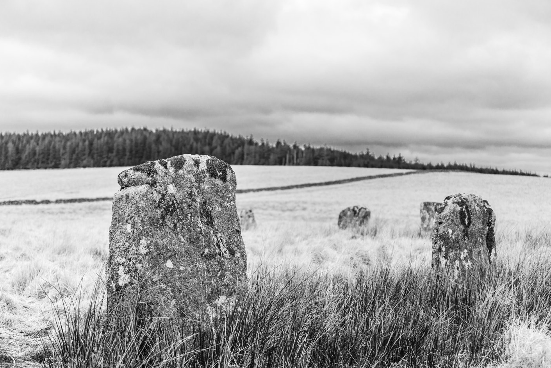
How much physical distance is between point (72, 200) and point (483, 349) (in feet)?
115

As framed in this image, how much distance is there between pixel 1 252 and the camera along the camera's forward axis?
384 inches

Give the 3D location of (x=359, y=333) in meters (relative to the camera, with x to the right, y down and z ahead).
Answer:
(0.69, 1.22, 4.07)

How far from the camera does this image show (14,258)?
9.43m

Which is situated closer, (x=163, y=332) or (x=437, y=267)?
(x=163, y=332)

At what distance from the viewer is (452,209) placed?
6849 mm

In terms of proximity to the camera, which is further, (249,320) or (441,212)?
(441,212)

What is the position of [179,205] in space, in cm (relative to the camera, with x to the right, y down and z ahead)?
(-88, 21, 488)

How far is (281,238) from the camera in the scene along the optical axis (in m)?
12.8

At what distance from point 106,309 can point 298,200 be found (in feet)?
92.0

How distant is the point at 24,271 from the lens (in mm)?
7498

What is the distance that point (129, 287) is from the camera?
4.53 metres

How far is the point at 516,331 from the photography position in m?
4.27

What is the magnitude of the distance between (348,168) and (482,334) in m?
61.0

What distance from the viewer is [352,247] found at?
11685 mm

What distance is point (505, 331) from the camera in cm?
427

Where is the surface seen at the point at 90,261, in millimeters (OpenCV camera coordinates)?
(-3204, 1355, 9197)

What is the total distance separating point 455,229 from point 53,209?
27827 mm

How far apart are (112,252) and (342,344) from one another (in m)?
2.21

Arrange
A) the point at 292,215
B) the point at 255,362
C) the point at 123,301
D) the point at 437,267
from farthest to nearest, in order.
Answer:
the point at 292,215, the point at 437,267, the point at 123,301, the point at 255,362

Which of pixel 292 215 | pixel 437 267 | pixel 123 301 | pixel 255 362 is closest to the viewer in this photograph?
pixel 255 362

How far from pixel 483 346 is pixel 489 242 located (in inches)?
126

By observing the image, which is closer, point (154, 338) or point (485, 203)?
point (154, 338)
